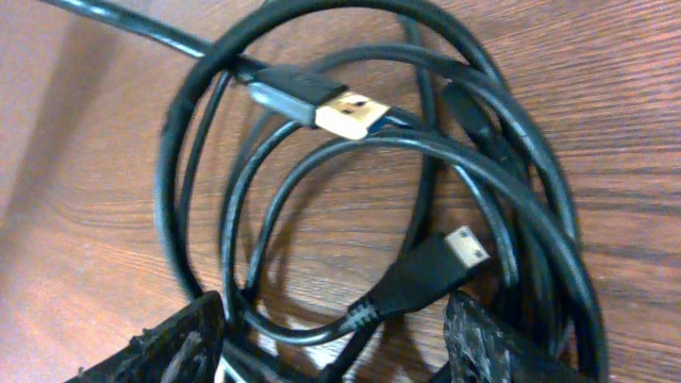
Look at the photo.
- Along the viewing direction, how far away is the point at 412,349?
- About 11.4 centimeters.
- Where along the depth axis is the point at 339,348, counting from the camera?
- It's about 12.9 centimeters away.
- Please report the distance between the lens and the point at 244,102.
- Close to 21.2 centimeters.
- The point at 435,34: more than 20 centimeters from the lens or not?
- no
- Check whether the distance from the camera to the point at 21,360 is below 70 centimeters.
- yes
